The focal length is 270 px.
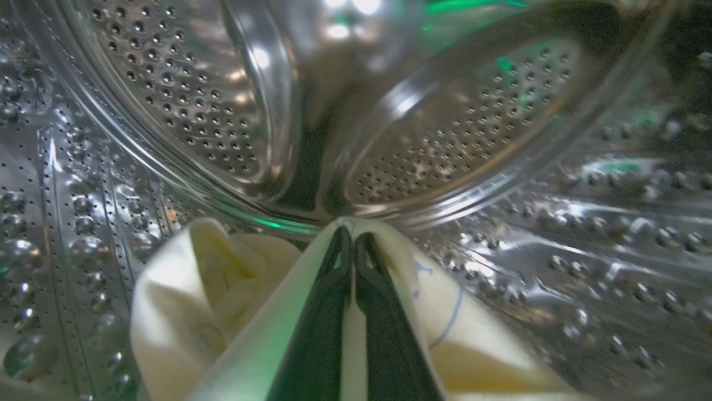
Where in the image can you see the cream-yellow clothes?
(217, 284)

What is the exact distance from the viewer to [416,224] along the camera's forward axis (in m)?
0.323

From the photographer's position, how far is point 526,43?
0.747ft

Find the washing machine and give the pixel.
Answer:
(183, 94)
